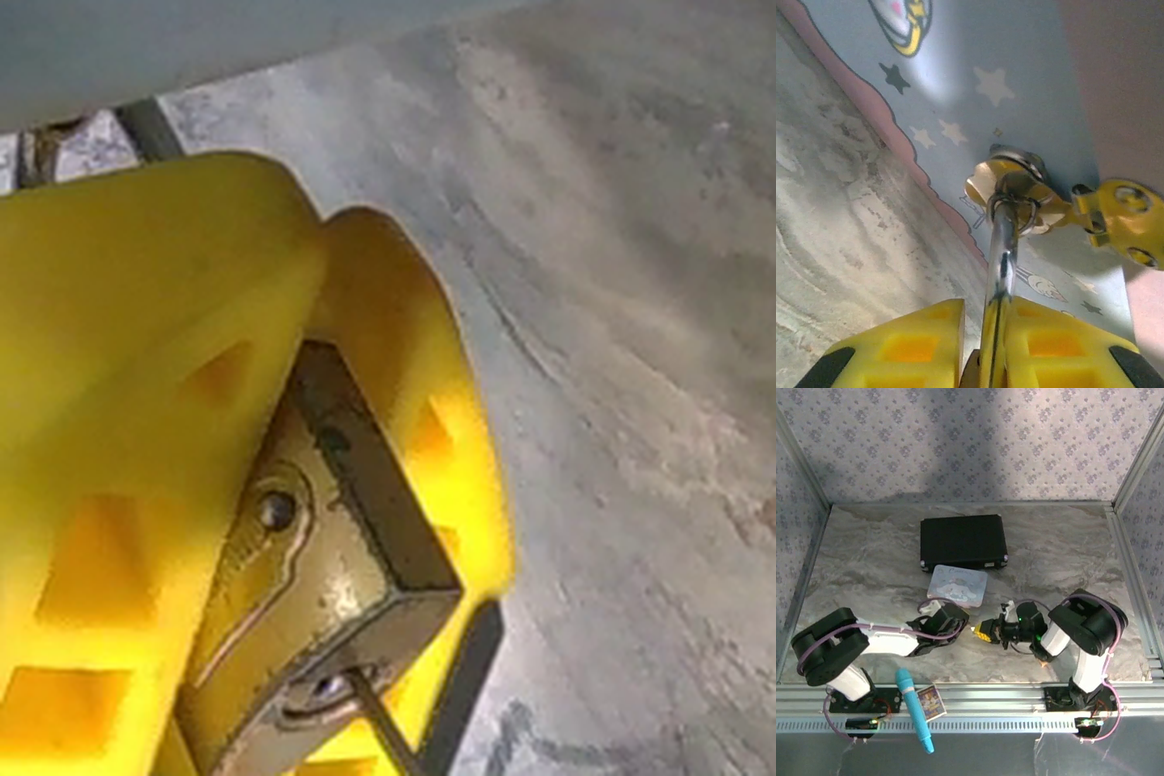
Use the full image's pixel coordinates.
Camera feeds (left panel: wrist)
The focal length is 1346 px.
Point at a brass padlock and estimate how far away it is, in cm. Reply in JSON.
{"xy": [317, 578], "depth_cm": 9.6}
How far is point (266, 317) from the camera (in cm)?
9.5
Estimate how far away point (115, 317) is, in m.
0.091
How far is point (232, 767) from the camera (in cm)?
10.5
